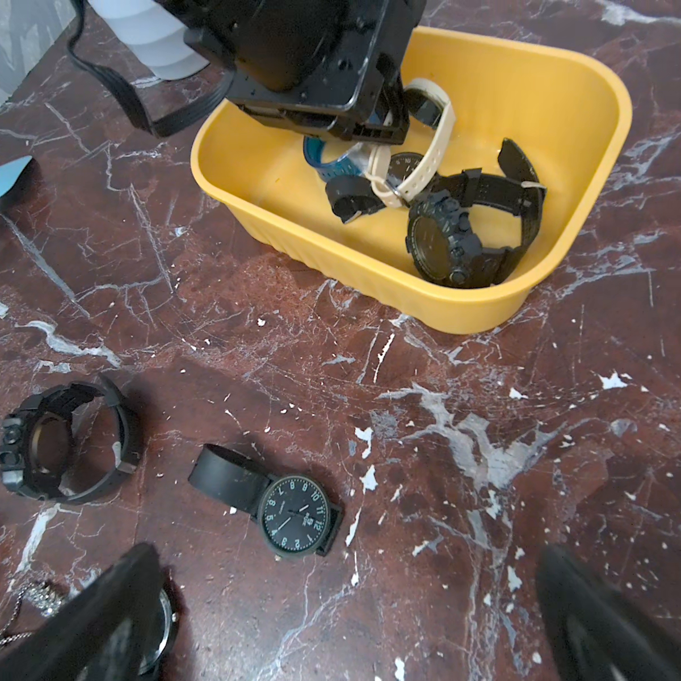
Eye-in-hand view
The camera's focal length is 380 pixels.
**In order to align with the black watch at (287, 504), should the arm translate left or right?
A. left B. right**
A. left

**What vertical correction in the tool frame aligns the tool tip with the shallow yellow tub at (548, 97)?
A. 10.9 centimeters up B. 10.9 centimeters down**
A. 10.9 centimeters up

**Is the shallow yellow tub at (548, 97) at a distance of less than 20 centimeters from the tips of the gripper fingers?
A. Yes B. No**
B. No

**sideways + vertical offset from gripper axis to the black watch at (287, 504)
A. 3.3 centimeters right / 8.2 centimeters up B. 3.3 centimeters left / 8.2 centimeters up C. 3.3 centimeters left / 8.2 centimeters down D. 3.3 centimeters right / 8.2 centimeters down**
C. 3.3 centimeters left / 8.2 centimeters down

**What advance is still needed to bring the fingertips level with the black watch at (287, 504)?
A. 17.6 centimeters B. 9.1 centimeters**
B. 9.1 centimeters

